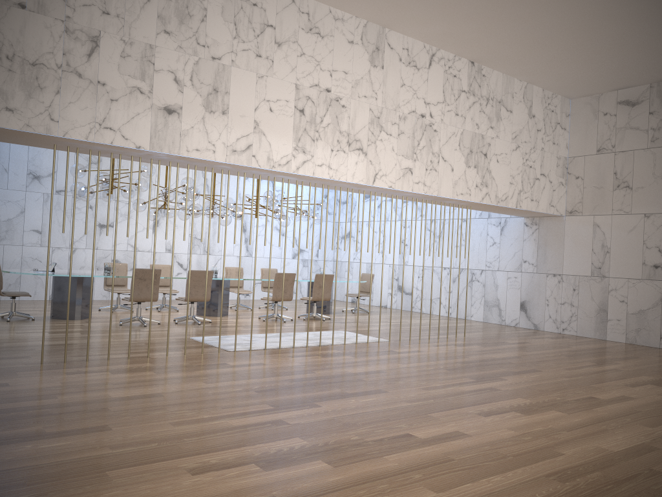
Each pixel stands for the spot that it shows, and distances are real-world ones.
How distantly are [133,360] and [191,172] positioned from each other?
372 inches

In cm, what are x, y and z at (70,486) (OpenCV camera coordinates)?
(-145, 133, 320)

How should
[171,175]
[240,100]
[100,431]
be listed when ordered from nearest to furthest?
[100,431] → [240,100] → [171,175]

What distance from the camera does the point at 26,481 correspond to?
3.23 meters

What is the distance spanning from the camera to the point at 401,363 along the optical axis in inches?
300

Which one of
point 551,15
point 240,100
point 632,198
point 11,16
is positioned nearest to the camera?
point 11,16

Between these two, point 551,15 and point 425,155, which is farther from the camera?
point 425,155

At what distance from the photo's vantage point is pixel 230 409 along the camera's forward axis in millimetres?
4944

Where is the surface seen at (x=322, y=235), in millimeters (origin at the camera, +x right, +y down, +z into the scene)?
(-278, -402, 18274)

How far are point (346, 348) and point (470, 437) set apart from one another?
4.22m

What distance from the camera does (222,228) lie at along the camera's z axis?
53.0 ft

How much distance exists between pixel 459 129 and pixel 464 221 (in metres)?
4.62

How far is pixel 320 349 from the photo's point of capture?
27.5ft

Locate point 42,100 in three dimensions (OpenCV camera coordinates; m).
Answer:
(-3.06, -1.56, 6.07)

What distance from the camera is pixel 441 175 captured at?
9.85 m

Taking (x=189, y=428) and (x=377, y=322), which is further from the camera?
(x=377, y=322)

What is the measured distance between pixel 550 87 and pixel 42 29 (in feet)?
30.6

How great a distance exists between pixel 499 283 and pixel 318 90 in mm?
7344

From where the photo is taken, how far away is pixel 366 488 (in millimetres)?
3381

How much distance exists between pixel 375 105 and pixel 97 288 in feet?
29.2

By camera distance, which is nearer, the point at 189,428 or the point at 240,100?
the point at 189,428

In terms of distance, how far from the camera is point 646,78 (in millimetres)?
10716

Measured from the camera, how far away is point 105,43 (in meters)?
6.45
